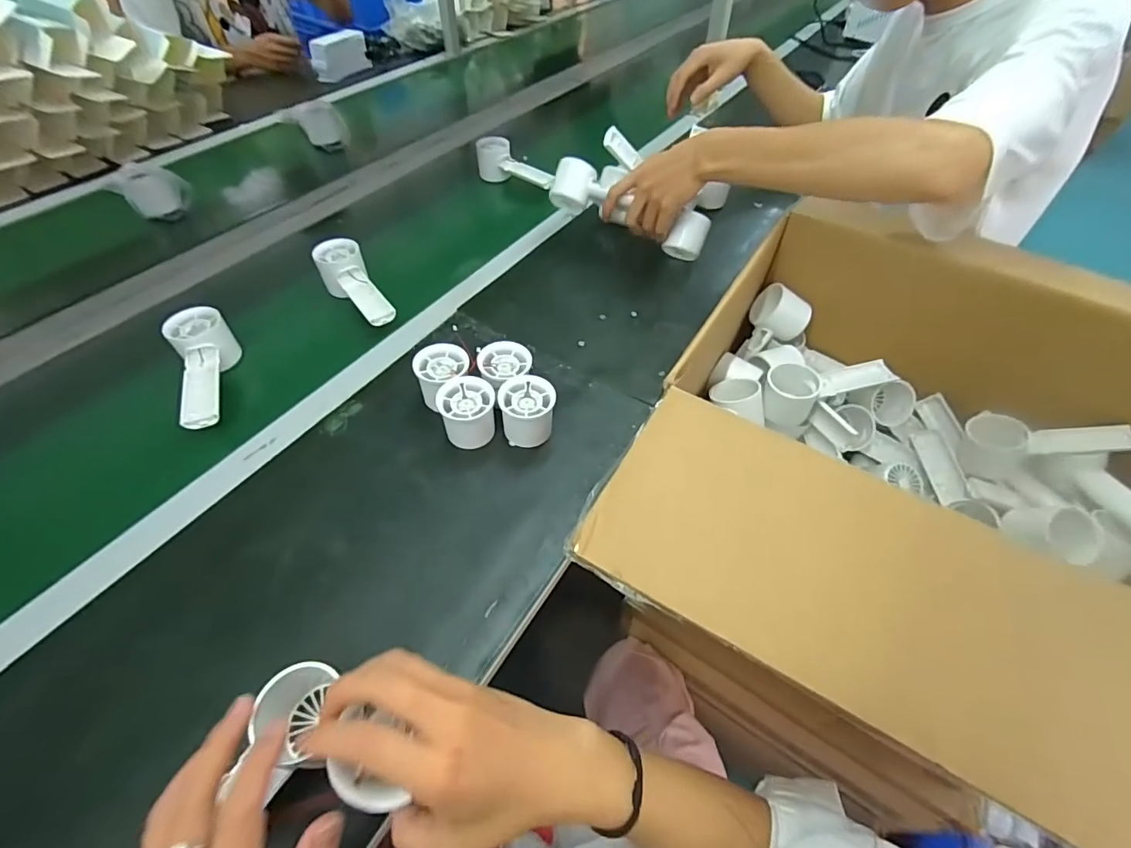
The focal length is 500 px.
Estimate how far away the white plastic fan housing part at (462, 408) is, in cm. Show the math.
Opposite edges: (465, 375), (465, 449)
Physical size ≈ 7.5 cm
Size in the image = 449 - 375 = 74 px
Distance from the camera = focal length × physical size / size in the image = 500 × 7.5 / 74 = 50.7 cm
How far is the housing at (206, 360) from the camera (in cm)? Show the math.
Opposite edges: (193, 306), (216, 424)
Physical size ≈ 12.8 cm
Size in the image = √((216 - 193)² + (424 - 306)²) = 120 px
Distance from the camera = focal length × physical size / size in the image = 500 × 12.8 / 120 = 53.3 cm
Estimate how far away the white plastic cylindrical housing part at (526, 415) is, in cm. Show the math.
Opposite edges: (526, 374), (526, 448)
Physical size ≈ 7.6 cm
Size in the image = 448 - 374 = 74 px
Distance from the camera = focal length × physical size / size in the image = 500 × 7.6 / 74 = 51.4 cm
